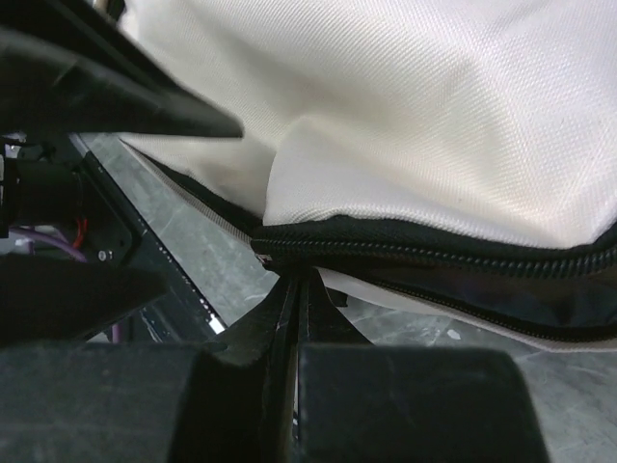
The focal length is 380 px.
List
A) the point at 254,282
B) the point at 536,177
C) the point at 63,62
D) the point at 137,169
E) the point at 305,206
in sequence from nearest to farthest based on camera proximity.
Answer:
the point at 63,62
the point at 536,177
the point at 305,206
the point at 254,282
the point at 137,169

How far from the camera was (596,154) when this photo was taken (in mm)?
110

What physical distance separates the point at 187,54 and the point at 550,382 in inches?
10.57

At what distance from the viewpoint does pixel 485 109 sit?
124 millimetres

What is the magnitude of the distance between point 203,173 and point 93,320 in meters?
0.076

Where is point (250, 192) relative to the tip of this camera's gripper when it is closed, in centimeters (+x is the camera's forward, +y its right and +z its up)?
(1.4, -2.3, 3.4)

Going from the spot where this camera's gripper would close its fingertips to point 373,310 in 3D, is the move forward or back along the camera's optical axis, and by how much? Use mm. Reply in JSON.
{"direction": "forward", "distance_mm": 115}

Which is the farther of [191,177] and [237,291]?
[237,291]

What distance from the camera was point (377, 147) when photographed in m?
0.151

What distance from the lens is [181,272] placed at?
338 mm

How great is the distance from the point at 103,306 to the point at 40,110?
0.328 ft

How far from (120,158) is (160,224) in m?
0.083

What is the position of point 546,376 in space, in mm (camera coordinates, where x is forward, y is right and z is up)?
(221, 135, -87)

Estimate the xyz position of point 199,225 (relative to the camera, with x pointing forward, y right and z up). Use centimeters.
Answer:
(32.9, -10.2, 0.4)

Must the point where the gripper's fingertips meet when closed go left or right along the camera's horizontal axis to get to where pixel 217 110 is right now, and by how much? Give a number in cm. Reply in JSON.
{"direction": "left", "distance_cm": 3.2}

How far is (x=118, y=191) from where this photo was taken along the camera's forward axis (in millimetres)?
371

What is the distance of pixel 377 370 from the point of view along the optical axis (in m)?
0.032

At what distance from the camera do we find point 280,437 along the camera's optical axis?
71 millimetres

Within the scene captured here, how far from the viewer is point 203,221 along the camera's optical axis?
0.327 metres

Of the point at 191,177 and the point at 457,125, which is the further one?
the point at 191,177

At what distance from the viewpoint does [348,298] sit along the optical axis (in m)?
0.271

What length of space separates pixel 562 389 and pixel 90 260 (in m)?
0.409

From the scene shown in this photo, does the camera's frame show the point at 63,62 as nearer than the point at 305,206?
Yes

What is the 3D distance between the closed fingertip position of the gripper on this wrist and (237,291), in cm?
17.8

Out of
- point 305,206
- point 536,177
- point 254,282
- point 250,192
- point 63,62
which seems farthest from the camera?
point 254,282

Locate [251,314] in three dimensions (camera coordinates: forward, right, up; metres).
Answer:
(0.095, -0.016, -0.022)

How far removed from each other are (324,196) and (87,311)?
109 millimetres
